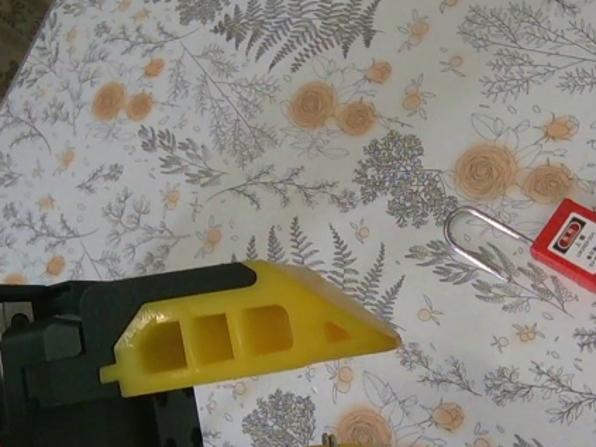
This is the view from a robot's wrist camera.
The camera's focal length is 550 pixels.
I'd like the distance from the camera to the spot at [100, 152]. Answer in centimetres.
around 52.5 centimetres
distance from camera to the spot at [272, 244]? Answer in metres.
around 0.420 metres
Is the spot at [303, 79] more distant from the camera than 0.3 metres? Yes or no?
yes
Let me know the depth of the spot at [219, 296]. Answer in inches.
around 4.8 inches
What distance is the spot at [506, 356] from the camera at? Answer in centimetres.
around 32.8 centimetres
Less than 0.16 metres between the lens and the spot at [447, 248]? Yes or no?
no
